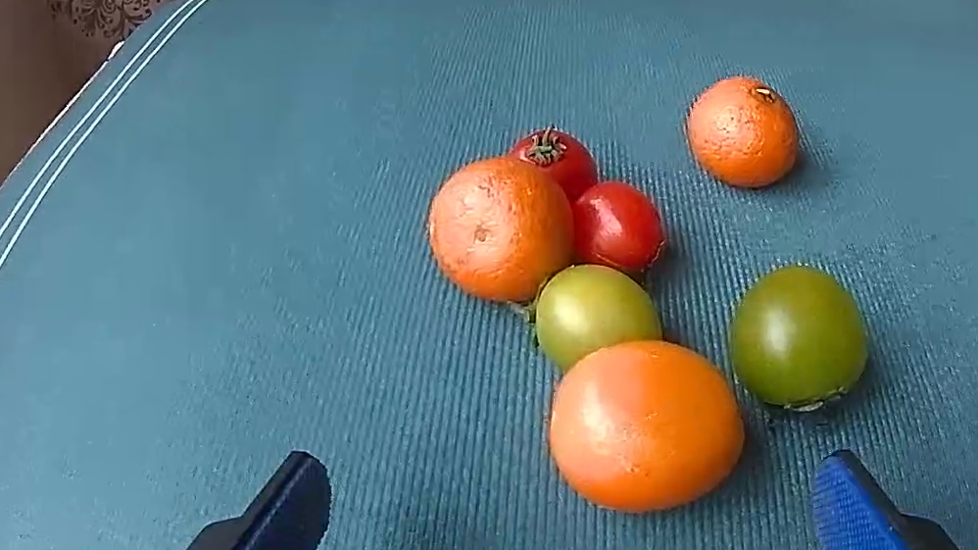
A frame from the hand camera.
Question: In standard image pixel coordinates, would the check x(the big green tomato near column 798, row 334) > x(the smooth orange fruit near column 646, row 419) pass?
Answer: Yes

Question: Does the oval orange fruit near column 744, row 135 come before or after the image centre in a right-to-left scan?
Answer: Before

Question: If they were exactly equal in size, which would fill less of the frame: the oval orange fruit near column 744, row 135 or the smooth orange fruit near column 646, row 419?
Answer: The oval orange fruit

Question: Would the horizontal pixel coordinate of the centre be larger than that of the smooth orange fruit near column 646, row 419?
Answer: No

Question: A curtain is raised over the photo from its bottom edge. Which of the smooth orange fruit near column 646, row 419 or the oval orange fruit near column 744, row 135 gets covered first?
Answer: The smooth orange fruit

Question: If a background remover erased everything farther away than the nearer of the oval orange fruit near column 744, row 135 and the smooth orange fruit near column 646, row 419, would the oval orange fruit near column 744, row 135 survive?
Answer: No

